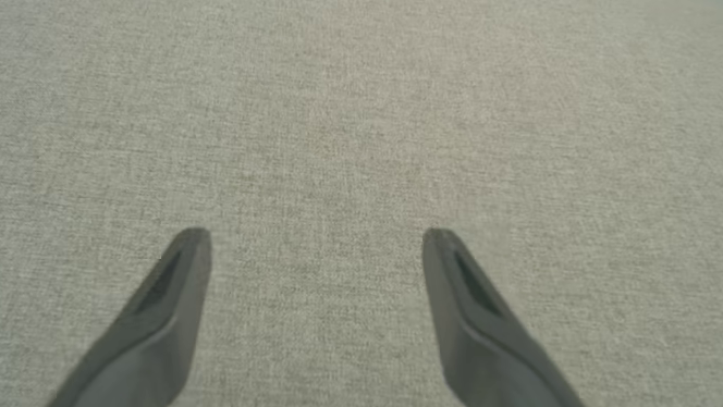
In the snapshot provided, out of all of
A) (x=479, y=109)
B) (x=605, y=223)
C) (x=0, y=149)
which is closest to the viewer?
(x=0, y=149)

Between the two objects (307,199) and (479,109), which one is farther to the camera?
(479,109)

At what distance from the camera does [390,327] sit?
164 millimetres

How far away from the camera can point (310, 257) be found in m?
0.174

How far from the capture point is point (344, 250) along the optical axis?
178mm

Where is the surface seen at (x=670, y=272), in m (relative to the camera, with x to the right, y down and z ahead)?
(0.110, 0.025, 0.201)

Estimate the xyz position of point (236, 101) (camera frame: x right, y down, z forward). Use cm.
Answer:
(-5.1, -4.2, 21.7)

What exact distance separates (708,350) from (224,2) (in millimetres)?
255

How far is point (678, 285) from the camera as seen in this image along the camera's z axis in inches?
7.79

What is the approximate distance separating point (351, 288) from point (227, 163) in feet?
0.220

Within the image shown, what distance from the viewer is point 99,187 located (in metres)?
0.175

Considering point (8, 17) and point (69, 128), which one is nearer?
point (69, 128)

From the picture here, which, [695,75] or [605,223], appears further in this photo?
[695,75]

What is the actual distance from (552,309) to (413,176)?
0.221ft

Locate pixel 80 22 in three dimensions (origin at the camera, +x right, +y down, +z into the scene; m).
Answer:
(-0.132, -0.086, 0.238)

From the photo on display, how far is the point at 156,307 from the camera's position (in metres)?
0.083

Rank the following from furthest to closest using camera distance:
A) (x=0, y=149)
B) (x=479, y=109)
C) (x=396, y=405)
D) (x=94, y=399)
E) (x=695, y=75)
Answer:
(x=695, y=75) → (x=479, y=109) → (x=0, y=149) → (x=396, y=405) → (x=94, y=399)

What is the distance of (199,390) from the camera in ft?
0.459

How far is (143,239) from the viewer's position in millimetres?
165

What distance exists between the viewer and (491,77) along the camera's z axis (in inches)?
10.42

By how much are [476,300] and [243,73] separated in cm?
17.2

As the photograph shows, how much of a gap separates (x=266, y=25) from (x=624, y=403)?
217 millimetres
